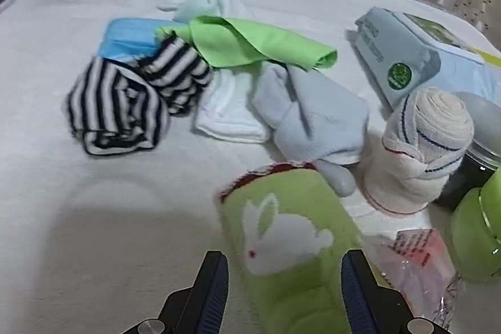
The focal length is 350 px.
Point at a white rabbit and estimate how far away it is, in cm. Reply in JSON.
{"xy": [292, 249], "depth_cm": 15.0}
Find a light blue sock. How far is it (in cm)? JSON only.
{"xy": [318, 117], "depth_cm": 19.4}
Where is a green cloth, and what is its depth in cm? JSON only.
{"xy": [249, 43], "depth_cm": 21.6}
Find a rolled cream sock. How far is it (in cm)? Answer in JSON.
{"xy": [421, 146], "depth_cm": 17.0}
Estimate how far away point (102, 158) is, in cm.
19.4
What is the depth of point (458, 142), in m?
0.164
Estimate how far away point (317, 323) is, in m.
0.130
